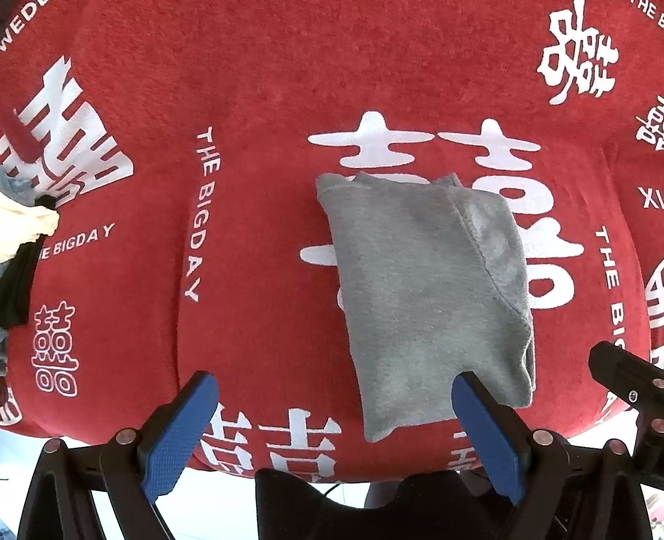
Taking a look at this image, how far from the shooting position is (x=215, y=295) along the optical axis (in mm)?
379

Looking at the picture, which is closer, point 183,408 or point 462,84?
point 183,408

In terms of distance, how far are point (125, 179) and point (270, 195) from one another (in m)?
0.328

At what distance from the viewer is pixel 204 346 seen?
0.363 meters

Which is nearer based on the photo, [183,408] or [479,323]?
[183,408]

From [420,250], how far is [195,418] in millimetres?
259

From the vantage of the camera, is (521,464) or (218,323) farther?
(218,323)

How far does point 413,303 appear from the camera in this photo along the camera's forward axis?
0.281 meters

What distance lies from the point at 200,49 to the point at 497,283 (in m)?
0.458

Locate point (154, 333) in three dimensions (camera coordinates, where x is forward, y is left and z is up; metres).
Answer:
(0.378, 0.260, -0.089)

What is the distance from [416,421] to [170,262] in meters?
0.399

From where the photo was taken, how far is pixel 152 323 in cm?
38.1

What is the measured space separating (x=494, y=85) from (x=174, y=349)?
1.988ft

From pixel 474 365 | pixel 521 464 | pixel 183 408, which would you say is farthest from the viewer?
pixel 474 365

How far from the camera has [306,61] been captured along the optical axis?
0.317 m

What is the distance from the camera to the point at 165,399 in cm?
35.6

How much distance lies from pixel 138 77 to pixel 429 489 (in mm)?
678

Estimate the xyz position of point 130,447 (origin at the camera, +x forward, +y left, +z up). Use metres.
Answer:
(0.063, 0.061, -0.052)

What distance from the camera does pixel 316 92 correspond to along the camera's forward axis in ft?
1.193

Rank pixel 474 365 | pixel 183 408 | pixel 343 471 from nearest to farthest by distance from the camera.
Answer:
pixel 183 408, pixel 474 365, pixel 343 471

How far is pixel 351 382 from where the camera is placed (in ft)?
1.060

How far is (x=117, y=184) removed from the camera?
1.518ft

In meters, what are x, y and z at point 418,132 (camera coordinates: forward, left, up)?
(0.420, -0.134, 0.216)
